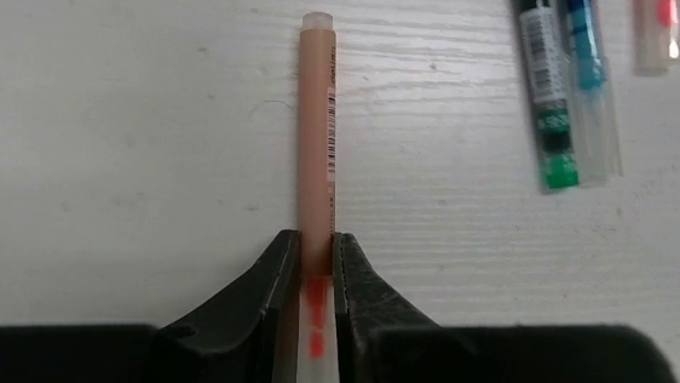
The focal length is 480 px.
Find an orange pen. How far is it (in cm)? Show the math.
Pixel: (317, 36)
Edge pixels: (314, 358), (317, 12)
Size in pixels = sqrt((317 - 314)^2 + (358 - 12)^2) = 346 px
Real size ≈ 11.2 cm
Depth = focal length * real size / size in pixels = 480 * 11.2 / 346 = 15.5 cm
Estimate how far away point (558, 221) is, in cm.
16.0
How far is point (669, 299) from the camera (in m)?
0.162
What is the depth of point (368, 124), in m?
0.156
